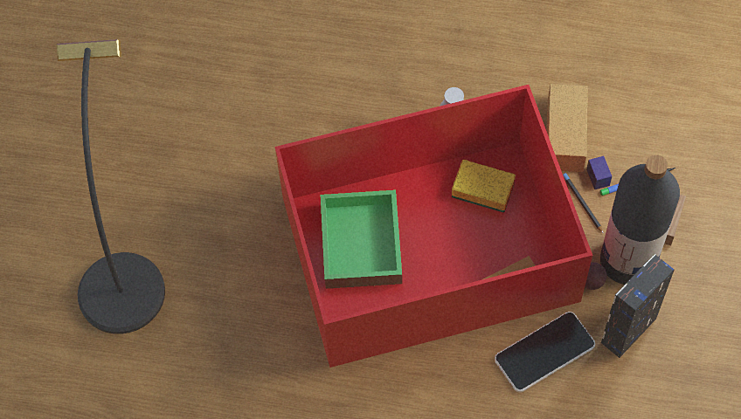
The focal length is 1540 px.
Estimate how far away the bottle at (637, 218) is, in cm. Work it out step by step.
Physical size: about 8.5 cm
Edge pixels: (612, 210), (668, 229)
Size in the image = sqrt((668 - 612)^2 + (229 - 210)^2) = 59 px
Distance from the camera = focal length * physical size / size in the image = 1540 * 8.5 / 59 = 221.9 cm
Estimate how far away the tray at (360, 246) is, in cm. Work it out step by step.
Physical size: about 15.3 cm
Edge pixels: (357, 192), (363, 285)
Size in the image = sqrt((363 - 357)^2 + (285 - 192)^2) = 93 px
Distance from the camera = focal length * physical size / size in the image = 1540 * 15.3 / 93 = 253.4 cm
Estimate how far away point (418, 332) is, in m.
2.305
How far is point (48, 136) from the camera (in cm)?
253.0
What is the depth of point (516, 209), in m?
2.446
